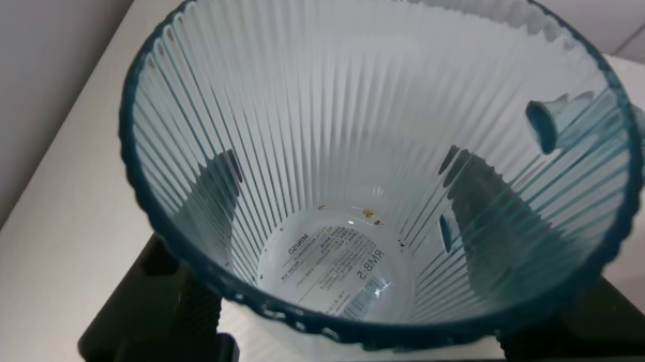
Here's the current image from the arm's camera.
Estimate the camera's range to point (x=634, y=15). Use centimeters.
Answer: Around 25.3 centimeters.
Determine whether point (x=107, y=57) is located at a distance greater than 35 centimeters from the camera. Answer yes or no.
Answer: No
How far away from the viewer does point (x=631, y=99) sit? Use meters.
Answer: That's 0.240 meters.
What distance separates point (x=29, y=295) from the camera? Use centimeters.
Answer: Around 17.2 centimeters.
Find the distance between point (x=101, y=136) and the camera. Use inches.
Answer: Depth: 8.4 inches.
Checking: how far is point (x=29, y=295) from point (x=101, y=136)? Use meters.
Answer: The distance is about 0.096 meters.
